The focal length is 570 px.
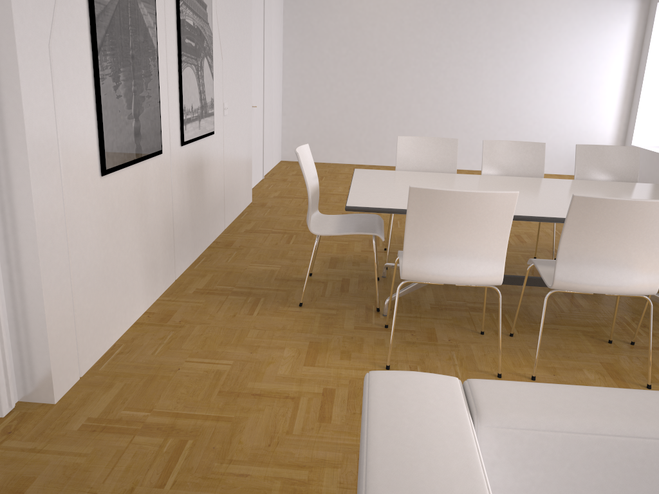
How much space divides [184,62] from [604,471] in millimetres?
3455

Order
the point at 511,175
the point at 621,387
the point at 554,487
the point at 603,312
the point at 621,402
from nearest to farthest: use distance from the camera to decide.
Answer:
the point at 554,487, the point at 621,402, the point at 621,387, the point at 603,312, the point at 511,175

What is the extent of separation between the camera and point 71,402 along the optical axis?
2.43 metres

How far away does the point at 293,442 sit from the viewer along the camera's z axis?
7.29 feet

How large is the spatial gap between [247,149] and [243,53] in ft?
3.09

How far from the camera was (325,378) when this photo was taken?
2695 mm

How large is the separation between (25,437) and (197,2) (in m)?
2.95

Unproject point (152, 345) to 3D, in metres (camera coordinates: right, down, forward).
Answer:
(-0.91, 0.57, 2.94)

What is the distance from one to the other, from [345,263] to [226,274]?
91 cm

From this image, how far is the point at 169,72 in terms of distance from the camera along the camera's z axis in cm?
351

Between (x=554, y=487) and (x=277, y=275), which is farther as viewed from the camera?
(x=277, y=275)

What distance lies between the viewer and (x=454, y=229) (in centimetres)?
257

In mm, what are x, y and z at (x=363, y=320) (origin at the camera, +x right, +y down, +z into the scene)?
(202, 498, 3346)

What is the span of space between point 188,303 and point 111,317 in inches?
24.9

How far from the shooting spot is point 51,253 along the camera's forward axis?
91.2 inches

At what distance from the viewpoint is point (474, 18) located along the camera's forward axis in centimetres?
823

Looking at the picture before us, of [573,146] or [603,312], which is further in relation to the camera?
[573,146]

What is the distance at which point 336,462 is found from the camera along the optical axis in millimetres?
2123

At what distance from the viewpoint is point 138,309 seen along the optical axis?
3236 millimetres

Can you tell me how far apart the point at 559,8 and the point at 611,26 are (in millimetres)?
782

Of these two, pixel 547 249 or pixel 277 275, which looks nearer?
pixel 277 275

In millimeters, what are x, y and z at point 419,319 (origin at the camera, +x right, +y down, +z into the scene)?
(533, 500, 3385)

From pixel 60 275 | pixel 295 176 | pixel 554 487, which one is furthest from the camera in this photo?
pixel 295 176
